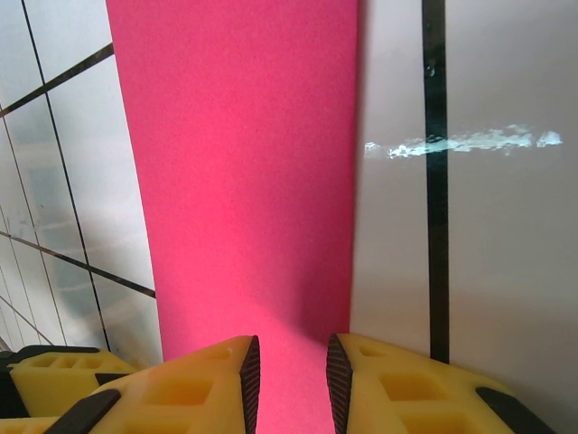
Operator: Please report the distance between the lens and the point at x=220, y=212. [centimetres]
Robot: 11.2 centimetres
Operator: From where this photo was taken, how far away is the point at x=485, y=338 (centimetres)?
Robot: 6.8 centimetres
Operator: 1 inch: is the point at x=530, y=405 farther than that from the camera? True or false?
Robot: true
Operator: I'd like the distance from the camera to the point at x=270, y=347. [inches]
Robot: 4.4 inches
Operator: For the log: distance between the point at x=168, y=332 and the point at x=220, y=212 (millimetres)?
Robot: 76 millimetres
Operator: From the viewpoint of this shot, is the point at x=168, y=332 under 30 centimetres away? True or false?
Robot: true
